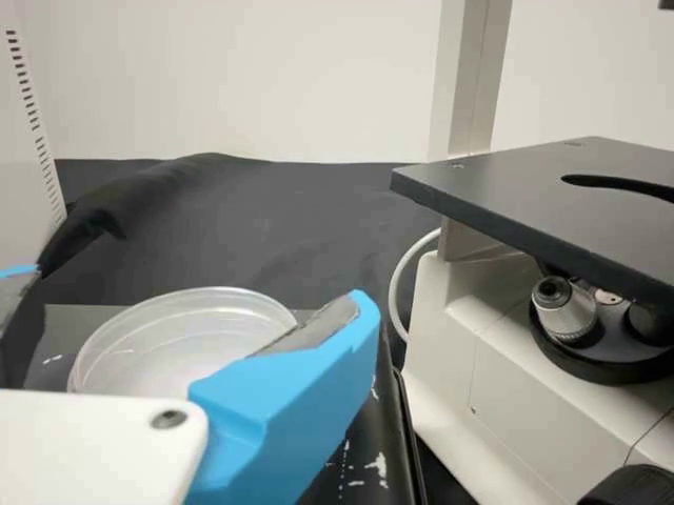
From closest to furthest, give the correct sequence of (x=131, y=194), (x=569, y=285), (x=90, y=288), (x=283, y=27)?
(x=569, y=285) < (x=90, y=288) < (x=131, y=194) < (x=283, y=27)

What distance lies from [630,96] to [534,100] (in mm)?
159

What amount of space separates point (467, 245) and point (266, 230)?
35.7 centimetres

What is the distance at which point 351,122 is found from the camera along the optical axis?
0.885m

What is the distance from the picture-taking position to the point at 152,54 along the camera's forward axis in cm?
85.8

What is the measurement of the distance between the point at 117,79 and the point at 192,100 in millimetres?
144

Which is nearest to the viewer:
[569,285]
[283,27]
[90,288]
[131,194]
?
[569,285]

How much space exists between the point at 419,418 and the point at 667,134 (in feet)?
2.675

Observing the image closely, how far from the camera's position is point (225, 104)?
0.889 m

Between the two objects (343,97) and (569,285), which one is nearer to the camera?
(569,285)

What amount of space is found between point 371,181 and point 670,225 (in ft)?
1.994

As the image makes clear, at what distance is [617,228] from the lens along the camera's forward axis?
0.578 ft

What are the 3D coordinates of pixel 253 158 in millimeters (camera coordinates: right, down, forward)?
(-161, -193, 929)

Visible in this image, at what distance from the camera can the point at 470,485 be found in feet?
0.877

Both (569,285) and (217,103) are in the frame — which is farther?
(217,103)

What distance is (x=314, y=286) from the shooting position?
0.470 metres

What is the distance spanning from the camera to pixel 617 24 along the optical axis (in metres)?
0.757

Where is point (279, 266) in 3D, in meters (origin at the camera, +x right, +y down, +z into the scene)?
(-0.059, 0.015, 0.507)

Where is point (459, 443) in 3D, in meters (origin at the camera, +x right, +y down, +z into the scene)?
(0.077, 0.116, 0.281)

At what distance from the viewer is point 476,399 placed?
10.59 inches

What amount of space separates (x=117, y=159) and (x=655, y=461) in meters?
0.997

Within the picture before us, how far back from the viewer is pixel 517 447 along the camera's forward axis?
24.6 cm

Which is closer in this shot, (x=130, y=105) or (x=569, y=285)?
(x=569, y=285)
